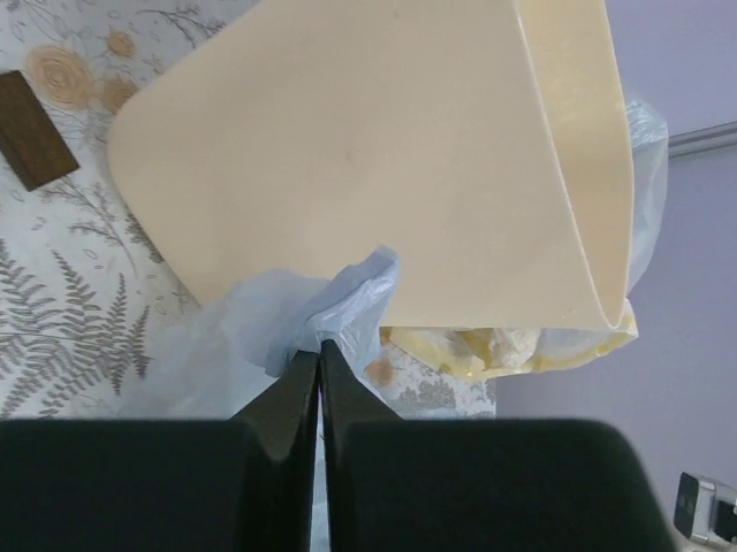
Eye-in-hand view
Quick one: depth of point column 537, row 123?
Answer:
Approximately 164 mm
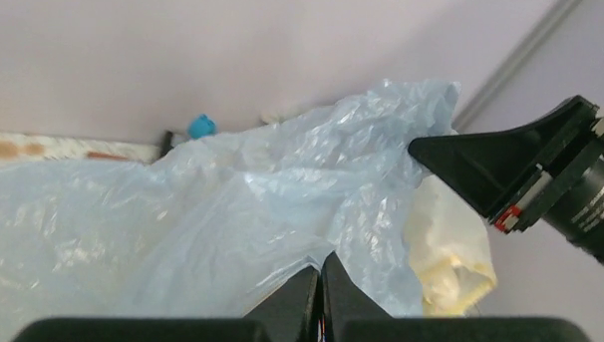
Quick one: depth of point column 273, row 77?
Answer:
Approximately 793 mm
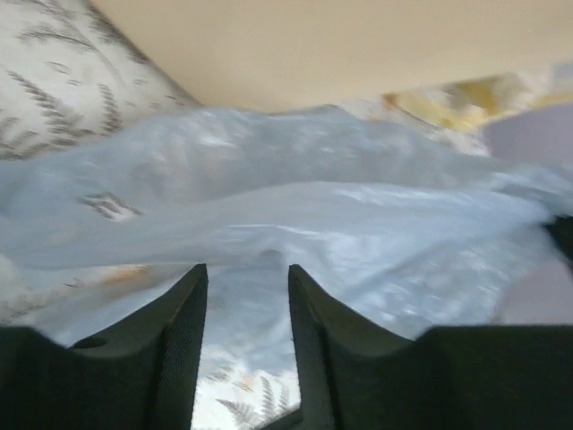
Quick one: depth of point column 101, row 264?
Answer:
Approximately 195 mm
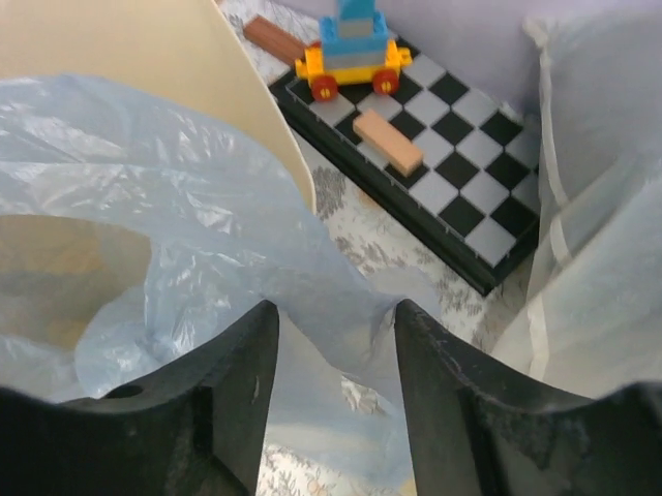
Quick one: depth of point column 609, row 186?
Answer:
Approximately 273 mm
